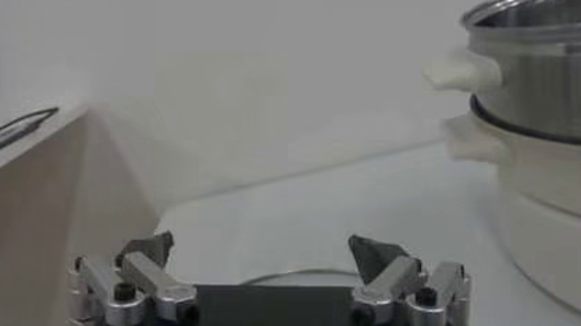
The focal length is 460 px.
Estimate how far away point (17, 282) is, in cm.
87.0
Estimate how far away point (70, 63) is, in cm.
73.3
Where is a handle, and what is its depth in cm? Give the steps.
Pixel: (463, 71)
Edges: (423, 70), (501, 70)
Span in pixels = 501 - 423 = 78 px
Actual span ≈ 5.9 cm
Distance from the camera = focal length · actual span / span in pixels = 460 · 5.9 / 78 = 34.8 cm
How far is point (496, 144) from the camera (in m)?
0.346
